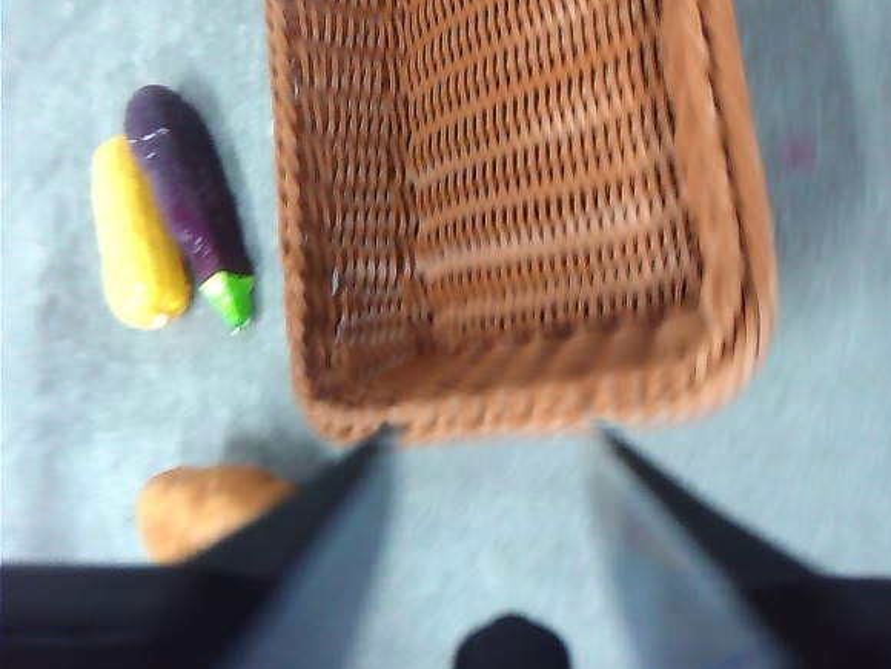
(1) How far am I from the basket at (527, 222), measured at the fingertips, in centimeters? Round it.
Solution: ~17 centimeters
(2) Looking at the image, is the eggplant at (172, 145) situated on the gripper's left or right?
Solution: left
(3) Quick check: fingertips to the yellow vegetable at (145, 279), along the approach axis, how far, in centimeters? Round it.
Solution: ~28 centimeters
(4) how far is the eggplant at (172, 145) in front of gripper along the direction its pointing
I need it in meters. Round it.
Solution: ~0.30 meters
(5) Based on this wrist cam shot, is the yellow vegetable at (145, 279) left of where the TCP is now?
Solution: yes
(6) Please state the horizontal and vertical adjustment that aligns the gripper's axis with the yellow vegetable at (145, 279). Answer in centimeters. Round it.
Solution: 21 centimeters to the left; 6 centimeters down
